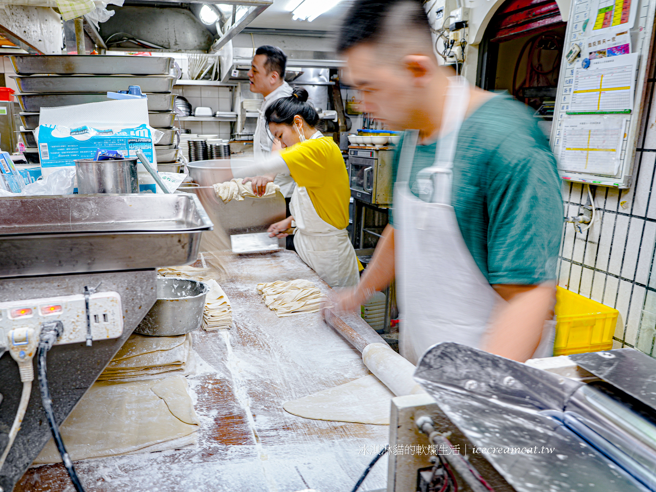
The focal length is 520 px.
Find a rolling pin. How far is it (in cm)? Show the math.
Location: (378, 357)
Edges: (325, 309), (418, 392)
Span in the image = sqrt((418 - 325)**2 + (392 - 309)**2) = 125 px
Real span ~ 31.0 cm
Distance = focal length * real span / span in the image = 520 * 31.0 / 125 = 129.0 cm
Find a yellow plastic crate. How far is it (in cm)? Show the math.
Location: (582, 324)
Edges: (556, 302), (610, 348)
Span in the image = sqrt((610 - 556)**2 + (348 - 302)**2) = 71 px
Real span ~ 30.1 cm
Distance = focal length * real span / span in the image = 520 * 30.1 / 71 = 220.5 cm
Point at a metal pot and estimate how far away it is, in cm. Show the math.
Location: (175, 307)
Edges: (143, 334), (202, 282)
Span in the image = sqrt((202 - 143)**2 + (334 - 282)**2) = 79 px
Real span ~ 21.2 cm
Distance = focal length * real span / span in the image = 520 * 21.2 / 79 = 139.5 cm
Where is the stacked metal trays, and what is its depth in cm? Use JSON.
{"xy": [83, 233], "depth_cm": 93.5}
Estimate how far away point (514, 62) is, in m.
3.135
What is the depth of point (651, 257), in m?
1.998
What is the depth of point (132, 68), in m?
2.033
